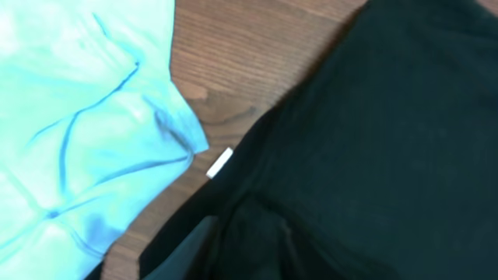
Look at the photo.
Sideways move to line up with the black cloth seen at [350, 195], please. Right by 3.0 inches
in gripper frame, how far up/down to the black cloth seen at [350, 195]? Down by 1.9 inches
